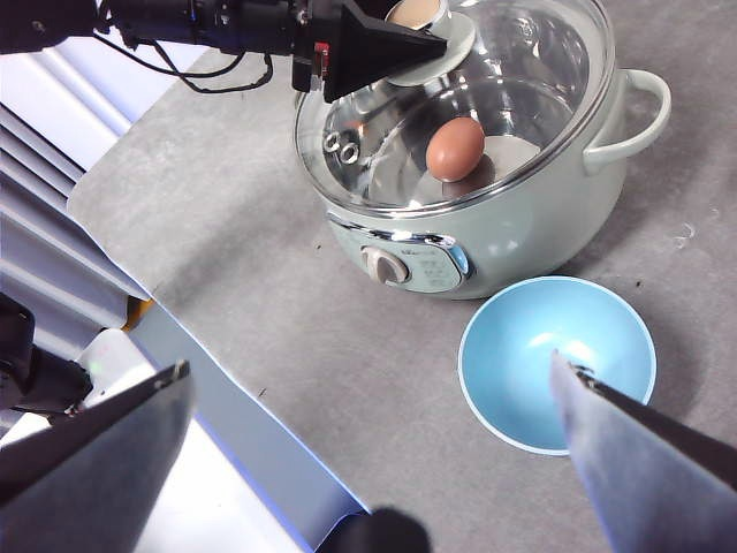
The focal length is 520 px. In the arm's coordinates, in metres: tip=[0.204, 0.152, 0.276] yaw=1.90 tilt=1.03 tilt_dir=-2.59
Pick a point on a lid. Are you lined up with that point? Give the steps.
Lid: pixel (542, 69)
Spot straight below the gripper: (514, 543)
Error right in the image: about 0.083 m
Error up in the image: about 0.331 m
Image right, in the arm's axes = (cos(yaw), sin(yaw)) = (cos(1.90), sin(1.90)) = (-0.323, 0.946)
Image up, in the arm's axes = (-sin(yaw), cos(yaw)) = (-0.946, -0.323)
Move = error right * image right + error up * image up = 0.083 * (-0.323, 0.946) + 0.331 * (-0.946, -0.323) = (-0.340, -0.028) m
New position = tip + move = (0.204, 0.152) + (-0.340, -0.028) = (-0.136, 0.124) m
Length of the move = sqrt((-0.340)^2 + (-0.028)^2) = 0.341 m
Lined up (within 0.02 m)? 0.341 >= 0.02, so no
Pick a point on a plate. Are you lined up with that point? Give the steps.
Plate: pixel (542, 347)
Spot straight below the gripper: (514, 543)
Error right in the image: about 0.042 m
Error up in the image: about 0.125 m
Image right, in the arm's axes = (cos(yaw), sin(yaw)) = (cos(1.90), sin(1.90)) = (-0.323, 0.946)
Image up, in the arm's axes = (-sin(yaw), cos(yaw)) = (-0.946, -0.323)
Move = error right * image right + error up * image up = 0.042 * (-0.323, 0.946) + 0.125 * (-0.946, -0.323) = (-0.132, -0.001) m
New position = tip + move = (0.204, 0.152) + (-0.132, -0.001) = (0.072, 0.151) m
Length of the move = sqrt((-0.132)^2 + (-0.001)^2) = 0.132 m
Lined up (within 0.02 m)? 0.132 >= 0.02, so no
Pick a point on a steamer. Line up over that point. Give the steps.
Steamer: pixel (507, 232)
Spot straight below the gripper: (514, 543)
Error right in the image: about 0.033 m
Error up in the image: about 0.168 m
Image right, in the arm's axes = (cos(yaw), sin(yaw)) = (cos(1.90), sin(1.90)) = (-0.323, 0.946)
Image up, in the arm's axes = (-sin(yaw), cos(yaw)) = (-0.946, -0.323)
Move = error right * image right + error up * image up = 0.033 * (-0.323, 0.946) + 0.168 * (-0.946, -0.323) = (-0.170, -0.023) m
New position = tip + move = (0.204, 0.152) + (-0.170, -0.023) = (0.034, 0.129) m
Length of the move = sqrt((-0.170)^2 + (-0.023)^2) = 0.172 m
Lined up to begin with (within 0.02 m)? 0.172 >= 0.02, so no
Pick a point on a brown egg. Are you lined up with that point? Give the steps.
Brown egg: pixel (455, 146)
Spot straight below the gripper: (514, 543)
Error right in the image: about 0.005 m (measured in the arm's xy plane; from this camera angle, the point appears left of the landing spot)
Error up in the image: about 0.271 m
Image right, in the arm's axes = (cos(yaw), sin(yaw)) = (cos(1.90), sin(1.90)) = (-0.323, 0.946)
Image up, in the arm's axes = (-sin(yaw), cos(yaw)) = (-0.946, -0.323)
Move = error right * image right + error up * image up = 0.005 * (-0.323, 0.946) + 0.271 * (-0.946, -0.323) = (-0.258, -0.083) m
New position = tip + move = (0.204, 0.152) + (-0.258, -0.083) = (-0.054, 0.069) m
Length of the move = sqrt((-0.258)^2 + (-0.083)^2) = 0.271 m
Lined up (within 0.02 m)? 0.271 >= 0.02, so no
